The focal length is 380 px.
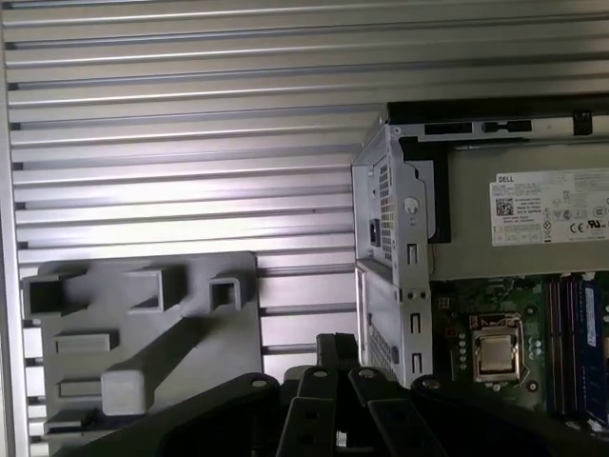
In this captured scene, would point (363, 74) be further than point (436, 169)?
Yes

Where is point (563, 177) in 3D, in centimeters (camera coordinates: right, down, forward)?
(15.3, -3.2, 22.0)

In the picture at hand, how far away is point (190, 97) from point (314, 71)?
125mm

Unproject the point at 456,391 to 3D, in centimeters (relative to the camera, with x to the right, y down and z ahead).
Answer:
(4.4, 4.6, 10.7)

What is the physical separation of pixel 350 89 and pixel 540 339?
0.309 m

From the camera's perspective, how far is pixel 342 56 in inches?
14.49

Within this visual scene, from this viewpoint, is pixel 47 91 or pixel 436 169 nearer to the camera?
pixel 436 169

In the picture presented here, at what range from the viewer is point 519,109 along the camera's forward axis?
0.208 m

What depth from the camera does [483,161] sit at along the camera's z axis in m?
0.219

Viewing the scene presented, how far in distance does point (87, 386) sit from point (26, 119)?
27.3 cm

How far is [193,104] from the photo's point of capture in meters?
0.372

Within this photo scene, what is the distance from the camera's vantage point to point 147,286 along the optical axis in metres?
0.370

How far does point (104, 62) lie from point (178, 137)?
10.6 centimetres

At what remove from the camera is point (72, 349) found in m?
0.365

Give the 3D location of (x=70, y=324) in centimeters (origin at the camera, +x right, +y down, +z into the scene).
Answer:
(-23.3, 9.1, 37.0)

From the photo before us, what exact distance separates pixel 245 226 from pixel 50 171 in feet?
0.675

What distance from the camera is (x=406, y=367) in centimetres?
20.6

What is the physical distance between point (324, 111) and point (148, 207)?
0.651 feet

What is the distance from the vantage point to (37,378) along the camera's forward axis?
379 mm

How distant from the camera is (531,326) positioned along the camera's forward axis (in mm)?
365
